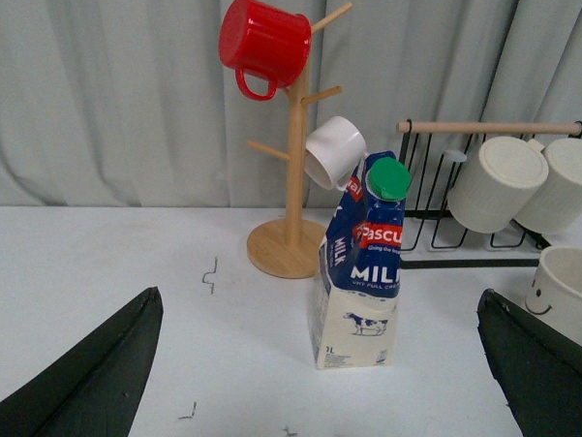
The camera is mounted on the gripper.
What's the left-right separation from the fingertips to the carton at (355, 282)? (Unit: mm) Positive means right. 52
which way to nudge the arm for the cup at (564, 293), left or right right
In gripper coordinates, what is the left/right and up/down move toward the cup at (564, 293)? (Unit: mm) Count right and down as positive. (258, 175)
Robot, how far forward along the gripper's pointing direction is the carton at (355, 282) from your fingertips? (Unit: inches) 6.2
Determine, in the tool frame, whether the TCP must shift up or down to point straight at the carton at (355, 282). down
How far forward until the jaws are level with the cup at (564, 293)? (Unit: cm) 19.3
